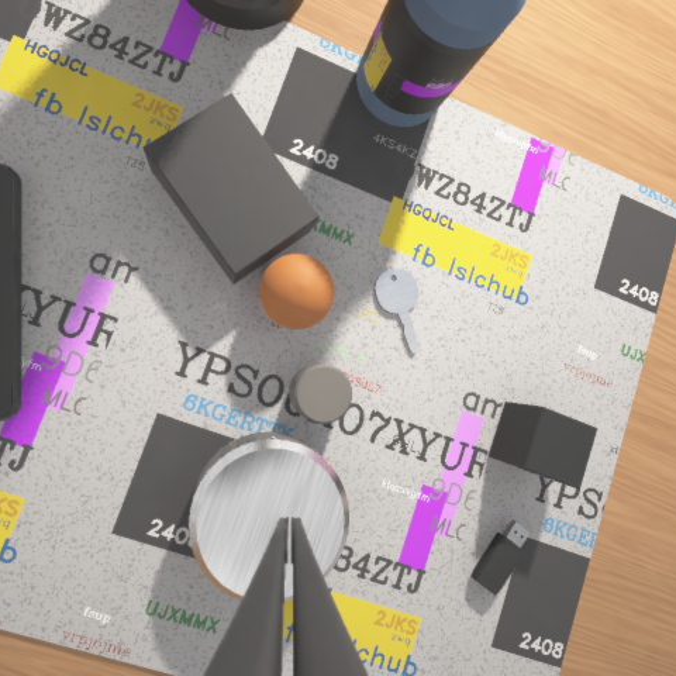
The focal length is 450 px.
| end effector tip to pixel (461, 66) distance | 23.9 centimeters |
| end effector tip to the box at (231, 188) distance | 17.2 centimeters |
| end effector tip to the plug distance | 18.4 centimeters |
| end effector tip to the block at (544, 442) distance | 17.1 centimeters |
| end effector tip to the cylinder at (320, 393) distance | 9.6 centimeters |
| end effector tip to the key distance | 16.5 centimeters |
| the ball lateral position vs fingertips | right: 0.3 centimeters |
